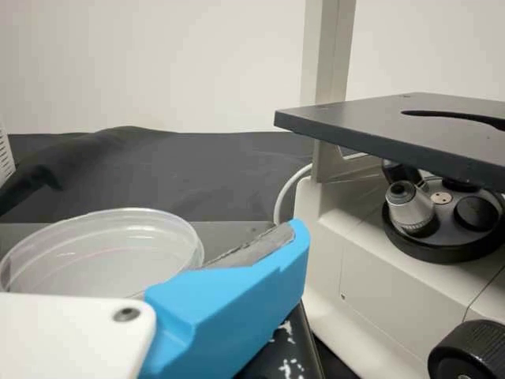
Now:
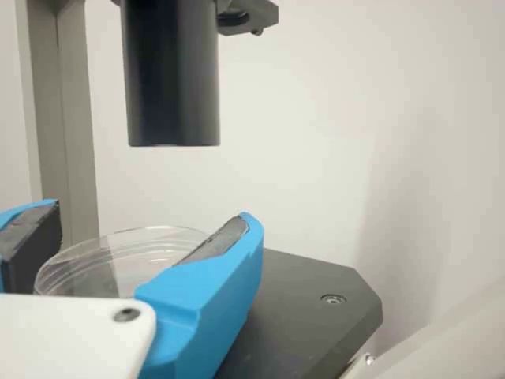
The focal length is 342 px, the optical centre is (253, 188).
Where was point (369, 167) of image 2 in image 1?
out of view
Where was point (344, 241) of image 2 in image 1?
out of view
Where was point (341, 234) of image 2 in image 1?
out of view
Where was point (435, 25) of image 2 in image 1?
out of view
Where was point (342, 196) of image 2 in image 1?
out of view
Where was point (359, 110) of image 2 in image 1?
out of view
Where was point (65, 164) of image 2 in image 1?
[333, 61]
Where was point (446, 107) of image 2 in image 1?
out of view
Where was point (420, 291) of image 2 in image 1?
out of view
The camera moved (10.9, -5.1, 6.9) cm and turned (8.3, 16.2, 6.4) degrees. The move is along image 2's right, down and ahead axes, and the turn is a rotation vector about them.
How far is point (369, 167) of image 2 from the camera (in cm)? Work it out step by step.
Match in image 1: out of view, so can't triangulate
Estimated depth: about 26.5 cm
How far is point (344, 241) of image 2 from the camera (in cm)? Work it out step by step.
Match in image 1: out of view, so can't triangulate
Estimated depth: about 28.7 cm
